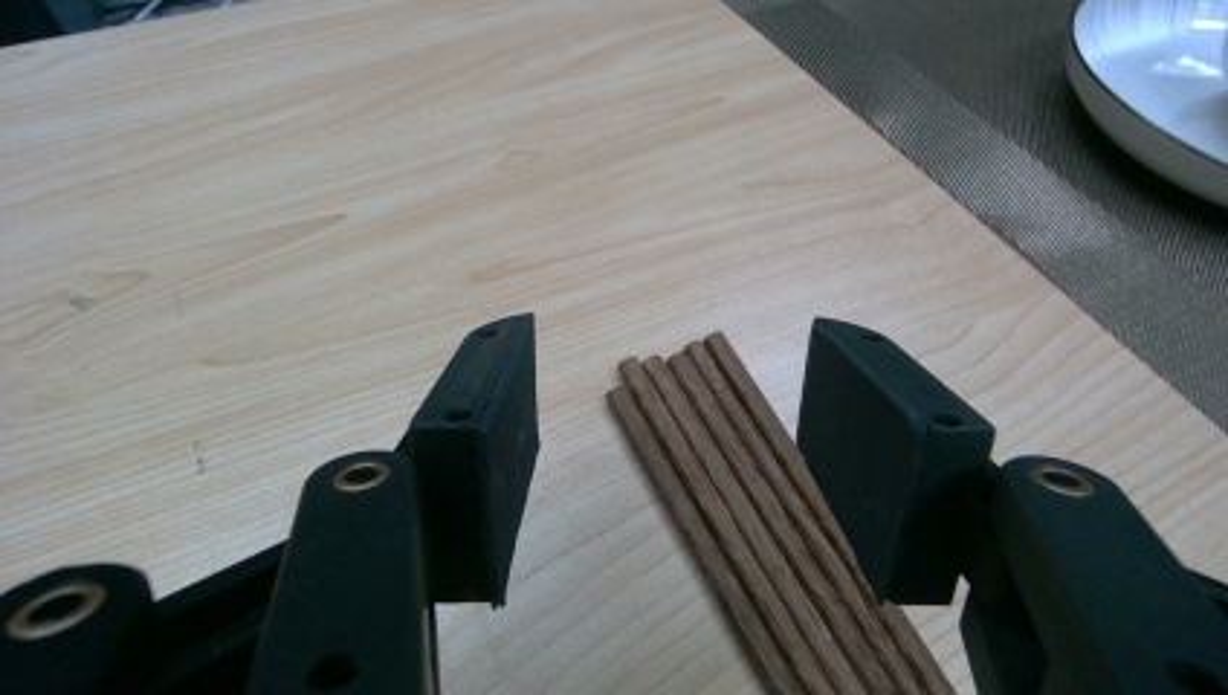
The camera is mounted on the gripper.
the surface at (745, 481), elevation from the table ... 0 mm.
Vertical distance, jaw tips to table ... 75 mm.
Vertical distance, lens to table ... 171 mm.
